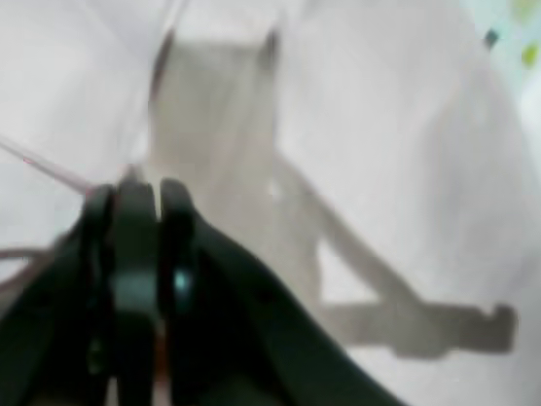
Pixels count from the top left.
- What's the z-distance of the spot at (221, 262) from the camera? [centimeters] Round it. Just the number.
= 9
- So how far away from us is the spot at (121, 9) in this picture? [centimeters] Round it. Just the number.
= 18
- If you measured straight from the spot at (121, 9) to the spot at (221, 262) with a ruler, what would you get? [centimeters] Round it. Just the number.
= 13
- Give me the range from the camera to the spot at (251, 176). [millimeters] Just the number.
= 192
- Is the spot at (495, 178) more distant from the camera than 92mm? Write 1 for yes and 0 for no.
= 1
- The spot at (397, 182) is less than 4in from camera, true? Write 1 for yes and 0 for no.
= 0
